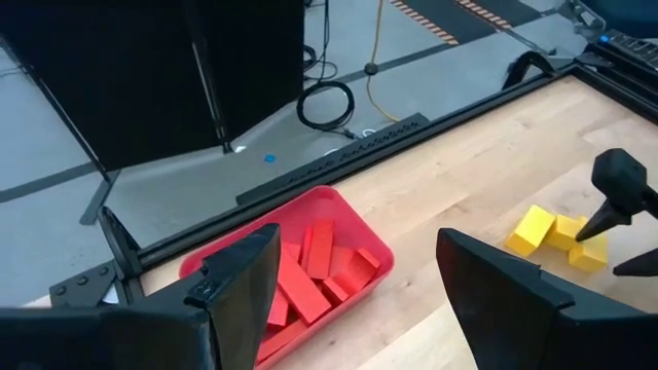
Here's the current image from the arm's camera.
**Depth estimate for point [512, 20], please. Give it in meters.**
2.533 m

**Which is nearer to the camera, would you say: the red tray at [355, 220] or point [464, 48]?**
the red tray at [355, 220]

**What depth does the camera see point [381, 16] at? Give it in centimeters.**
247.5 cm

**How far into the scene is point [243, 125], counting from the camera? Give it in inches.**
63.8 in

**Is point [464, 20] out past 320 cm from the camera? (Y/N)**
N

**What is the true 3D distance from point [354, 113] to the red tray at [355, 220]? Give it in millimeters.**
1503 mm

